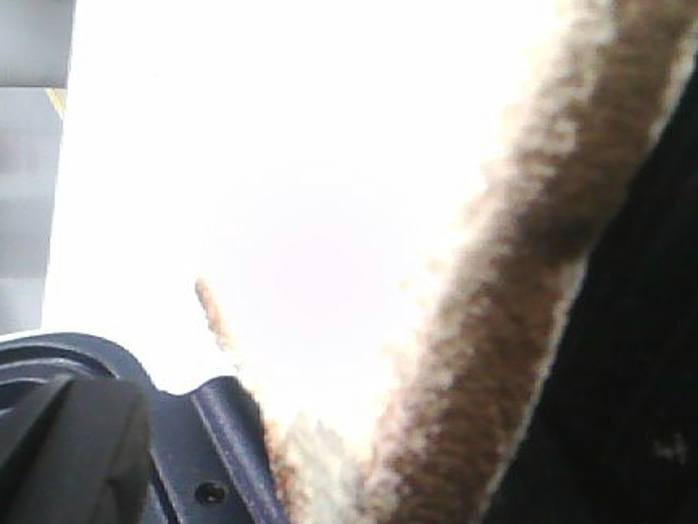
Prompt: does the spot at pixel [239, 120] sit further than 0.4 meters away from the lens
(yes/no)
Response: No

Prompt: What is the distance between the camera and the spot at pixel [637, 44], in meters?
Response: Approximately 0.071 meters

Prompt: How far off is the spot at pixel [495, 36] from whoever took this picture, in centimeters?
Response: Approximately 8.2 centimeters

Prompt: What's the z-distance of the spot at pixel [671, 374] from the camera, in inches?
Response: Approximately 4.4 inches

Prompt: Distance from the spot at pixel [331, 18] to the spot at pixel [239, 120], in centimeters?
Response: Approximately 6.3 centimeters

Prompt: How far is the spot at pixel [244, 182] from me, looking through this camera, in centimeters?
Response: Approximately 16.3 centimeters

